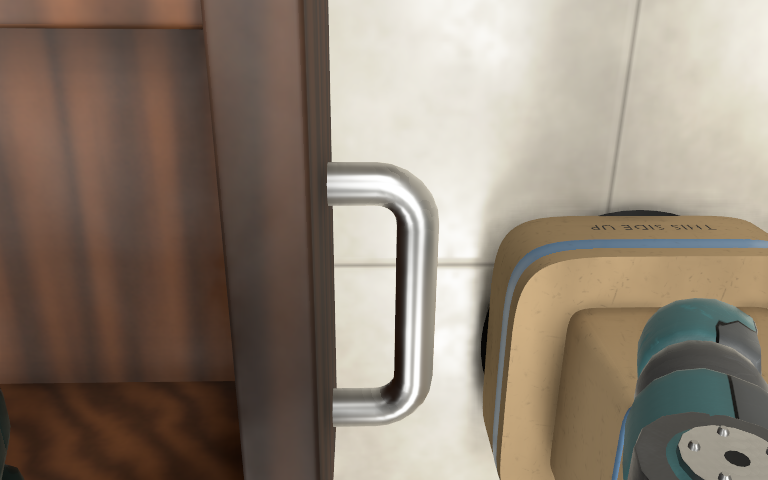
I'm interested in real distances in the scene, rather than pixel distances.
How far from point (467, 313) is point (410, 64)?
1.553 ft

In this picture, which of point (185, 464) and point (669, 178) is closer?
point (185, 464)

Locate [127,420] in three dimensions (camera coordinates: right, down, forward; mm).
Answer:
(-95, 67, 246)

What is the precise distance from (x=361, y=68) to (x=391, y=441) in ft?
2.462

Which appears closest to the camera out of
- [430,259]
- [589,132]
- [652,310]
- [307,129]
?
[307,129]

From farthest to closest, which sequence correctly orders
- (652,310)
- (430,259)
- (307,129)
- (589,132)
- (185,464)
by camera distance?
(589,132) > (652,310) > (185,464) > (430,259) > (307,129)

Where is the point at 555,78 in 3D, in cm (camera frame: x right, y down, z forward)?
(28.2, -26.5, 108.7)

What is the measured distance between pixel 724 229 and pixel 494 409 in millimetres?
497

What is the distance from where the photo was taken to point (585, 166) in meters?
1.147

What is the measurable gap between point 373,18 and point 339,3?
5.7cm

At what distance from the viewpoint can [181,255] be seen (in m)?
0.248

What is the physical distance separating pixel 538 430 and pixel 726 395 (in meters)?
1.043

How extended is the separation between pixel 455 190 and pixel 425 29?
275mm

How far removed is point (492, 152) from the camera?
113.2 cm

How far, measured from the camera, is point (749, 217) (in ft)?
3.918

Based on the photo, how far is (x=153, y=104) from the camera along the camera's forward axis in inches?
8.92

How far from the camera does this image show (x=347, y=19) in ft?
3.415

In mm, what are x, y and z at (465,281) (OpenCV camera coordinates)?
(151, 77, 1224)

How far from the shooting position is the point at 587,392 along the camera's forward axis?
3.106ft

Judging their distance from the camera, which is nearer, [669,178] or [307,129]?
[307,129]

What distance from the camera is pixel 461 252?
3.942 feet

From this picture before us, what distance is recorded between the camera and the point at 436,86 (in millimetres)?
1086

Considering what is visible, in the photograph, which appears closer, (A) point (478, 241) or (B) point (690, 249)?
(B) point (690, 249)
